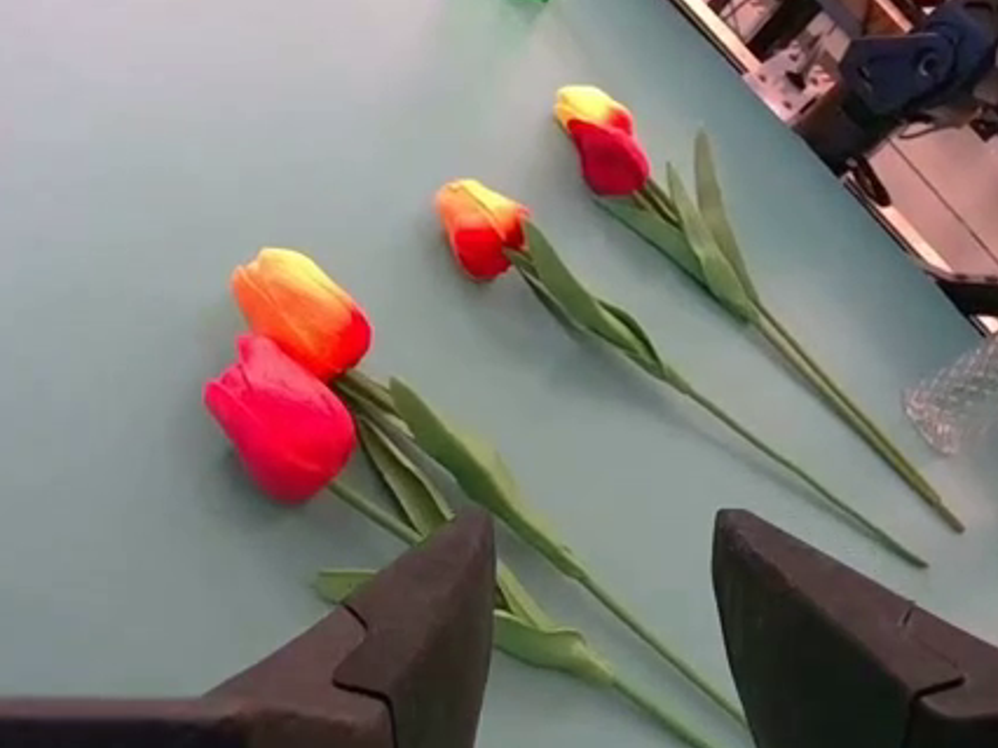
Compared with the fingertips, the red tulip at [282, 413] sits off to the side by 0.08 m left.
Relative to the jaws, the side-to-side position of the orange tulip at [301, 313] is 0.08 m left.
The end effector points straight at the stem at [650, 706] after shifting 0.03 m right and 0.13 m down.
